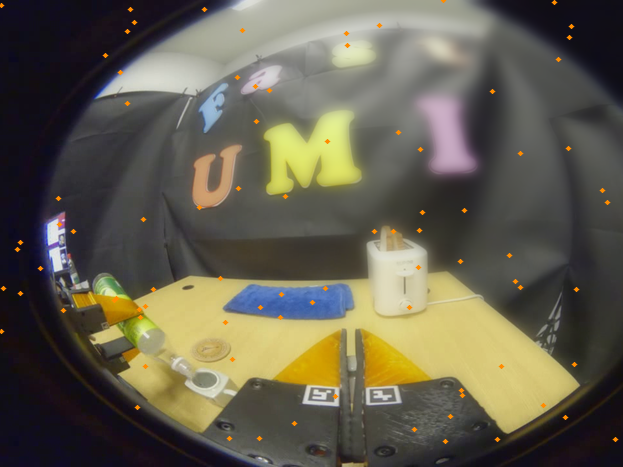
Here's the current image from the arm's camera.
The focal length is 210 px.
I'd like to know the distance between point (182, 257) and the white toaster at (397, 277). 104.7 cm
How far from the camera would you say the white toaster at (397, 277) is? 37.3 cm
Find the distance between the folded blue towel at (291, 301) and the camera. 52.4 cm
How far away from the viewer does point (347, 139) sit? 59.7 cm
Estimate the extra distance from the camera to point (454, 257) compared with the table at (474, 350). 31.7 cm
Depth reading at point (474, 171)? 43.2 cm
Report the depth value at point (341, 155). 61.0 cm
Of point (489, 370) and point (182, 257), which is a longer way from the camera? point (182, 257)
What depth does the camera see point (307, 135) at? 65.7 cm
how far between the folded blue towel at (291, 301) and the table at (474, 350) 43.5 cm
